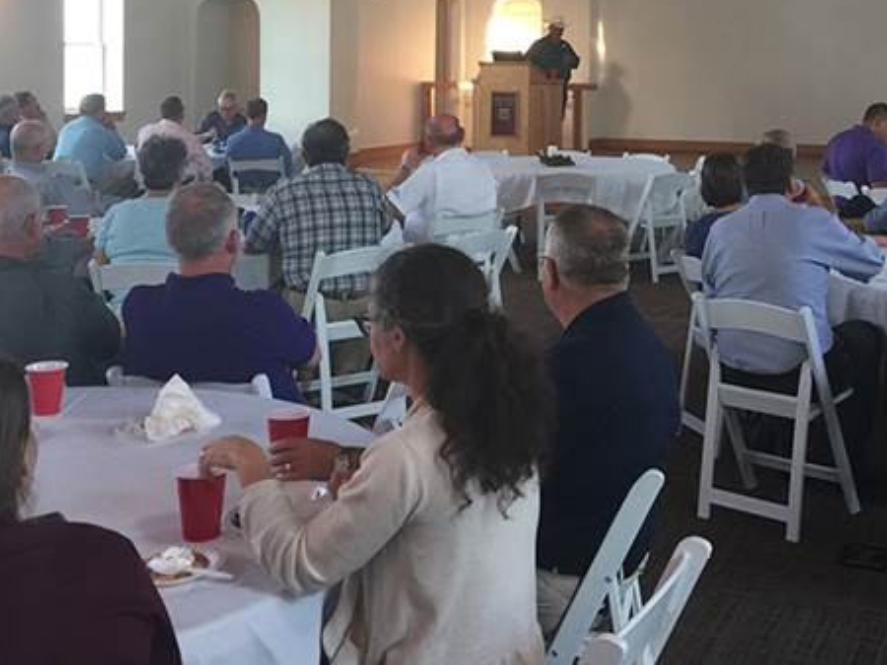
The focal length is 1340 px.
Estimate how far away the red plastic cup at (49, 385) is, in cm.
268.9
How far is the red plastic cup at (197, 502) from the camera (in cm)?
203.7
